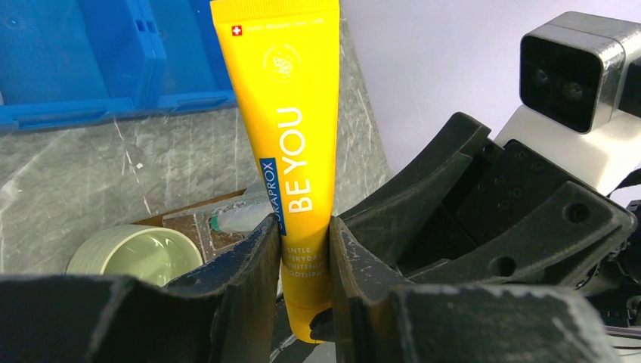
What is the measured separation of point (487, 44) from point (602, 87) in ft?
2.064

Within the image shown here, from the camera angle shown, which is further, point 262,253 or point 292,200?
point 292,200

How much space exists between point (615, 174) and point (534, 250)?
0.186 feet

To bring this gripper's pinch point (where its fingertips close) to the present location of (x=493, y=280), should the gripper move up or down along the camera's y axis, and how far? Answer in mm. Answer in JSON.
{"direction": "down", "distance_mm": 20}

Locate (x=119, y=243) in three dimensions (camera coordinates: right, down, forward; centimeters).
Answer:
(-17.0, 5.0, 27.4)

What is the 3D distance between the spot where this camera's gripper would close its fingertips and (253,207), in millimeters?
220

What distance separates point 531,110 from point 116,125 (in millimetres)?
418

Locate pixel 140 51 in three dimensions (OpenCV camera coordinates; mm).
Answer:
(-174, -129, 315)

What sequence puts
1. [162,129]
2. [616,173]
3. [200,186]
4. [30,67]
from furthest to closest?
1. [200,186]
2. [162,129]
3. [30,67]
4. [616,173]

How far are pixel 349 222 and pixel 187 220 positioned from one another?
230mm

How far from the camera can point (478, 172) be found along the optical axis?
175 mm

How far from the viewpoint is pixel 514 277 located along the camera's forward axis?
123mm

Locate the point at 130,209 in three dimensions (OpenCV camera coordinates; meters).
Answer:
(-0.226, 0.030, 0.387)

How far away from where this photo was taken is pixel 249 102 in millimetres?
103

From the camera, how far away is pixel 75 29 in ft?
1.209

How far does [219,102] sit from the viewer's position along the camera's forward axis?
44.9cm

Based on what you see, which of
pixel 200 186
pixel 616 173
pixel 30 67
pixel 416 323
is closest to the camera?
pixel 416 323

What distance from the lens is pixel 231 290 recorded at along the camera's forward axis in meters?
0.066

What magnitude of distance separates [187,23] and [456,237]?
19.01 inches

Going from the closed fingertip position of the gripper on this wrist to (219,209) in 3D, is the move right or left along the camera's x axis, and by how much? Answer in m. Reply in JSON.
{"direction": "left", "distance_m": 0.103}

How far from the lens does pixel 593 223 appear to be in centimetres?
11.7

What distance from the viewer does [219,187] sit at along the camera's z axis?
1.575 feet

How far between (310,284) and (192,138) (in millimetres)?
375

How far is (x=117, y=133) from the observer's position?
0.389 metres

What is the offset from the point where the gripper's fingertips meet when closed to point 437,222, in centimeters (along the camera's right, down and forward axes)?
(7.3, 0.5, 3.7)

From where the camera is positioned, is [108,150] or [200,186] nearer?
[108,150]

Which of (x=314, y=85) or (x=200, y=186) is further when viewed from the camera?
(x=200, y=186)
